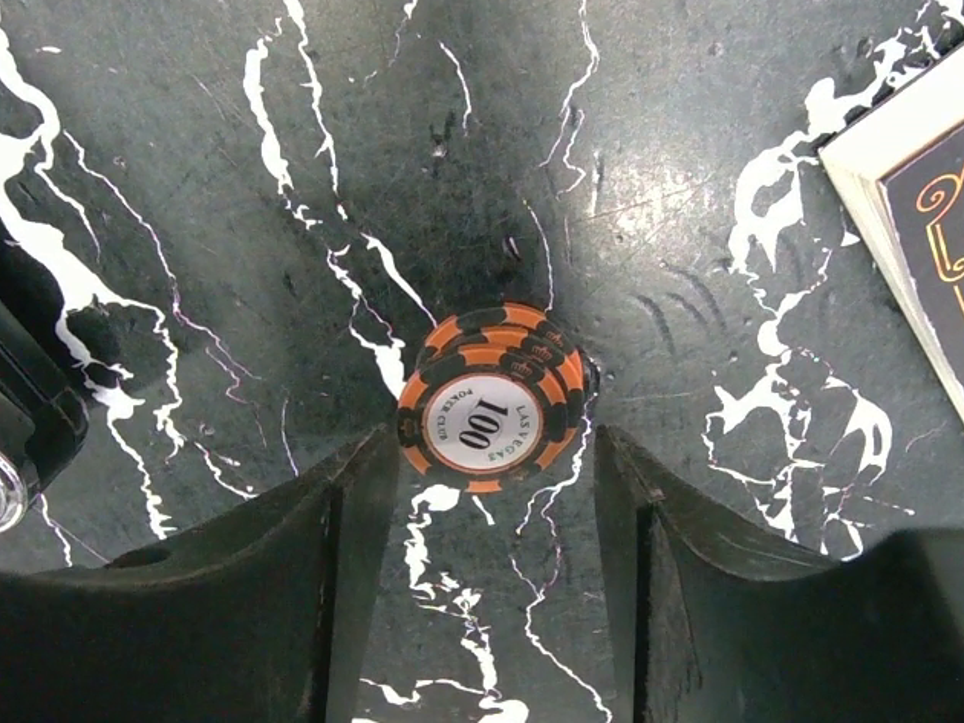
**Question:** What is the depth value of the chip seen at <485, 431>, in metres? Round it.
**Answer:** 0.14 m, roughly.

